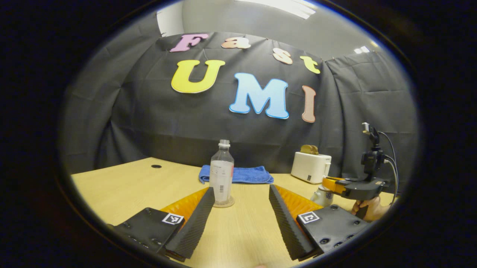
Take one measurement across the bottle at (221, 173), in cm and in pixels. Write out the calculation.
True span ≈ 6.1 cm
Edge pixels: (209, 173), (232, 173)
Span in the image = 232 − 209 = 23 px
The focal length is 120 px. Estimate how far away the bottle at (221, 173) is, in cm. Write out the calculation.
Distance = focal length × true span ÷ span in the image = 120 × 6.1 ÷ 23 = 31.8 cm
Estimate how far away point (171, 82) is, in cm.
62.5
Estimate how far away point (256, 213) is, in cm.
26.2
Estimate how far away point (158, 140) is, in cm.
61.5
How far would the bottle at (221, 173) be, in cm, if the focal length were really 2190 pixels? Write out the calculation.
Distance = focal length × true span ÷ span in the image = 2190 × 6.1 ÷ 23 = 580.8 cm
